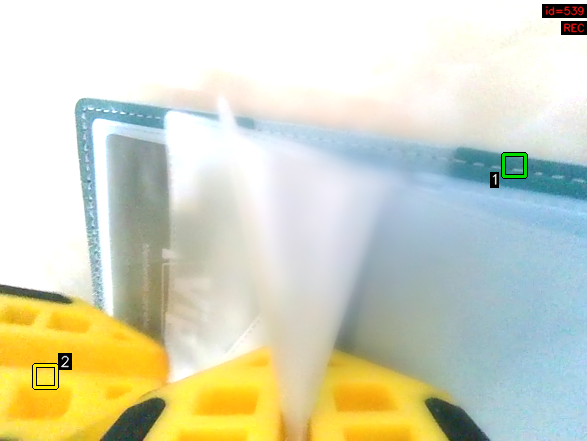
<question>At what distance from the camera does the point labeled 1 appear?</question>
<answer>About 6.6 cm</answer>
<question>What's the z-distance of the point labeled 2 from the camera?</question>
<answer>About 7.6 cm</answer>
